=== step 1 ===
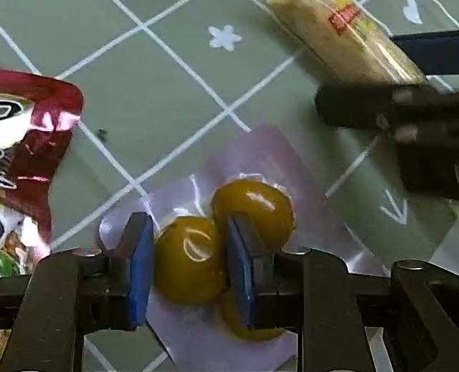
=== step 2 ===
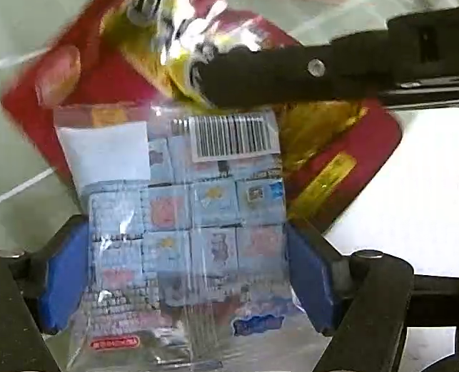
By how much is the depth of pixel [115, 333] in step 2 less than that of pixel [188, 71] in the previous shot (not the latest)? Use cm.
6.6 cm.
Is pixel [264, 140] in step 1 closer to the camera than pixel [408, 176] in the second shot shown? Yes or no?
Yes.
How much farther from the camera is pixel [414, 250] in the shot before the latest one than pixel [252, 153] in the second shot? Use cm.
5.5 cm.
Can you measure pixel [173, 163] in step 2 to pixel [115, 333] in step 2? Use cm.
About 5.0 cm.
